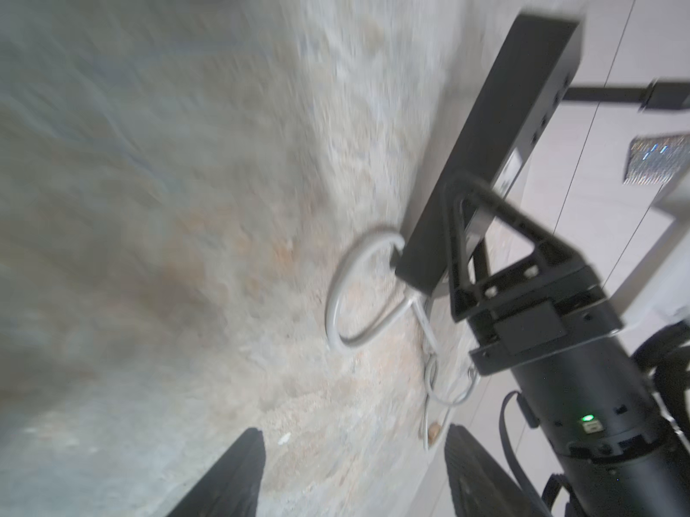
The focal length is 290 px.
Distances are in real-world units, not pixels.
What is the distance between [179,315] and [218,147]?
5.3cm

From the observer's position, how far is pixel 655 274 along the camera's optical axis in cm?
11.9

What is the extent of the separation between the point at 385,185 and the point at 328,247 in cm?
5.2

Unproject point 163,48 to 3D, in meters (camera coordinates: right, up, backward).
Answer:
(-0.046, 0.049, -0.077)

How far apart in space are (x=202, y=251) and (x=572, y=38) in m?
0.199

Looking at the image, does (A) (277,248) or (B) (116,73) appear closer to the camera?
(B) (116,73)

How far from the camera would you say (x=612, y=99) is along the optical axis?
27.7 cm

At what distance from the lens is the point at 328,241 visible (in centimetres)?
14.6

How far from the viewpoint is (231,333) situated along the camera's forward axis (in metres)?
0.118

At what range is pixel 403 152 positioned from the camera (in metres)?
0.173

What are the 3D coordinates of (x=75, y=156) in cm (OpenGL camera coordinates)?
(-6.2, 2.2, -7.1)

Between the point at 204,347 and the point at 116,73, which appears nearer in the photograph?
the point at 116,73

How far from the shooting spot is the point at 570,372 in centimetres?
13.2

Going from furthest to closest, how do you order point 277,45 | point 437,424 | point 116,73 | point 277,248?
1. point 437,424
2. point 277,248
3. point 277,45
4. point 116,73

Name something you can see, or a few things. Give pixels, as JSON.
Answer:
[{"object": "cord", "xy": [336, 303]}]

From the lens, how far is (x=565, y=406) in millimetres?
136

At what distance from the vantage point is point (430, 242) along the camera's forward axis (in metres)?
0.183

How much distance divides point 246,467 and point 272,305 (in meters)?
0.063
